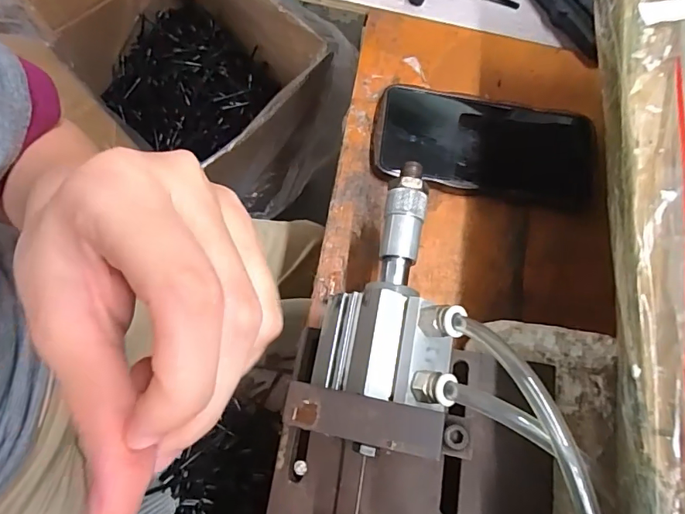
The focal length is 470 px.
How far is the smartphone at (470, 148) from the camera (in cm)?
35.4
